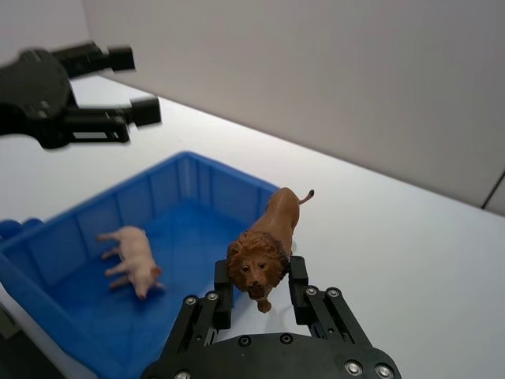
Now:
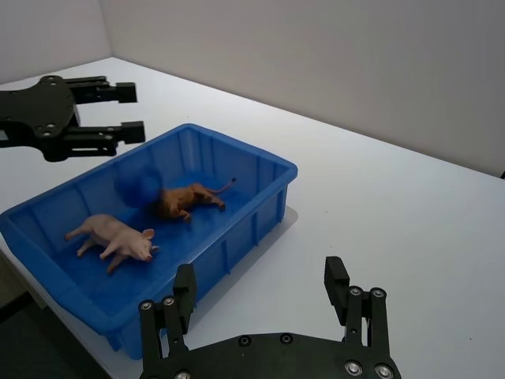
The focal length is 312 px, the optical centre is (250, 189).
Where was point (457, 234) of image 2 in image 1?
[450, 268]
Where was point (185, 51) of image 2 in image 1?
[179, 77]
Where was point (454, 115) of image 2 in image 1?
[442, 150]
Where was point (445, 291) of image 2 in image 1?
[445, 327]
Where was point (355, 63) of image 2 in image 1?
[348, 97]
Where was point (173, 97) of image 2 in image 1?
[166, 122]
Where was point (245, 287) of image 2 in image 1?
[249, 324]
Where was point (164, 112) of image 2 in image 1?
[157, 137]
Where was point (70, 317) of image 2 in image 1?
[65, 361]
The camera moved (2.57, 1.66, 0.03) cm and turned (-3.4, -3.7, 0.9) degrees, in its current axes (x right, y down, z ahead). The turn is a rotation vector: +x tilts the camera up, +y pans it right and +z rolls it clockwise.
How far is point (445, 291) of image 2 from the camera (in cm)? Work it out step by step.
Match in image 1: (445, 327)
Lens distortion: small
Corrected for the turn = (445, 327) rotated by (3.4, 3.7, -0.9) degrees = (471, 308)
Parallax in x = 471 - 445 = 26 px
Pixels from centre = 471 - 250 = 221 px
Depth = (focal length × move right - pixels from centre × move ahead) / parallax = (312 × 2.57 - 221 × 0.03) / 26 = (801.84 - 6.63) / 26 = 795.21 / 26 = 30.6 cm
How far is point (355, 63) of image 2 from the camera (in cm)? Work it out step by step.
Match in image 1: (348, 97)
Lens distortion: small
Corrected for the turn = (348, 97) rotated by (3.4, 3.7, -0.9) degrees = (371, 72)
Parallax in x = 371 - 355 = 16 px
Pixels from centre = 371 - 250 = 121 px
Depth = (focal length × move right - pixels from centre × move ahead) / parallax = (312 × 2.57 - 121 × 0.03) / 16 = (801.84 - 3.63) / 16 = 798.21 / 16 = 49.9 cm
